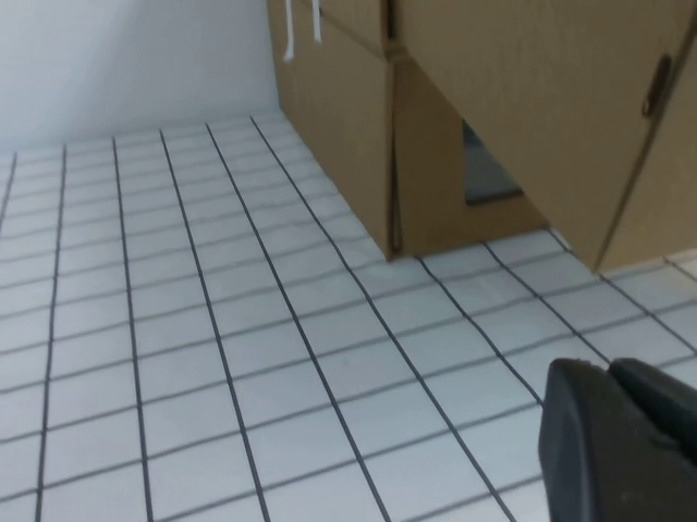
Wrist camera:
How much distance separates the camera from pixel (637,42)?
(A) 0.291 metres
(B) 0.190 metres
B
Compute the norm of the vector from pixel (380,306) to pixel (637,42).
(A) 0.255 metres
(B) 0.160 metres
A
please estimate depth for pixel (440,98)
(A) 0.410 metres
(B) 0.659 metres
A
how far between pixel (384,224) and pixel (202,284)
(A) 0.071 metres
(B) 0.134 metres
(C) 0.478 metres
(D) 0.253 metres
B
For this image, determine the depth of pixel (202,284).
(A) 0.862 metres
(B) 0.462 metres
B
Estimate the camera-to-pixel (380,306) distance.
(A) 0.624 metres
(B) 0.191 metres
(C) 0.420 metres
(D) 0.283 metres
C
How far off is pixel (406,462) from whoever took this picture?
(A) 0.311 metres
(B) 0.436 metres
A
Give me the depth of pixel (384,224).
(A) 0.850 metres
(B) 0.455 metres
B
